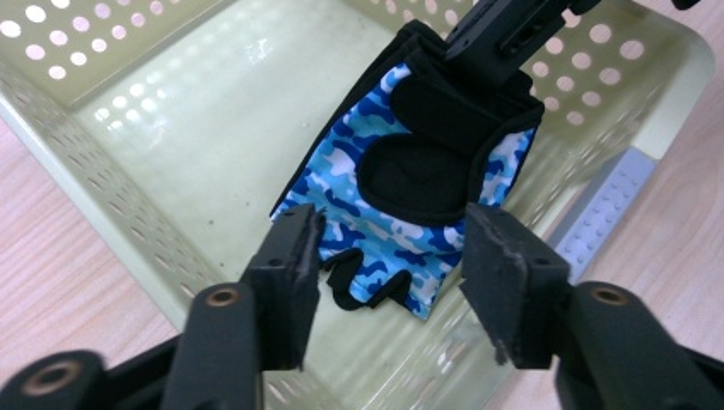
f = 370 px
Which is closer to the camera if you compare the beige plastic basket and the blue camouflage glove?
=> blue camouflage glove
